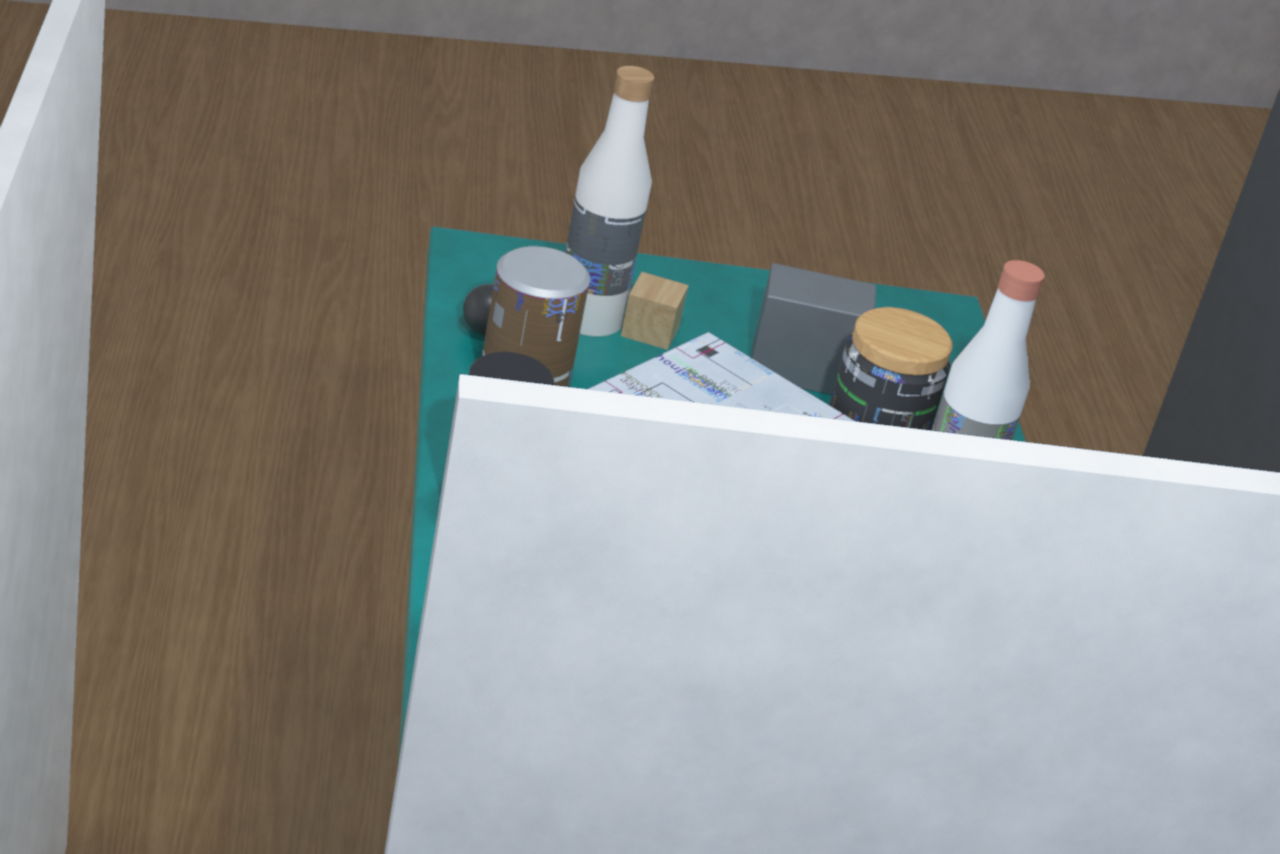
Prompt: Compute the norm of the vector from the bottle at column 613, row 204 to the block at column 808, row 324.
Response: 0.6 feet

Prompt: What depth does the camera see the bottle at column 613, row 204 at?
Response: 5.9 feet

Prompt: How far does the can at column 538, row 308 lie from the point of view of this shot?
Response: 5.6 feet

